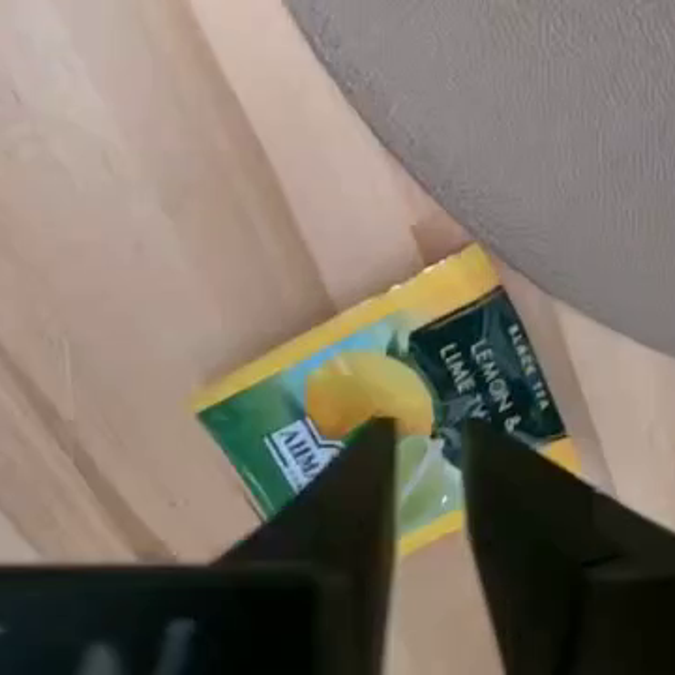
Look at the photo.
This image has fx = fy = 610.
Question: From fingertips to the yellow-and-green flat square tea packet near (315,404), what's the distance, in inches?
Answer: 1.5 inches.

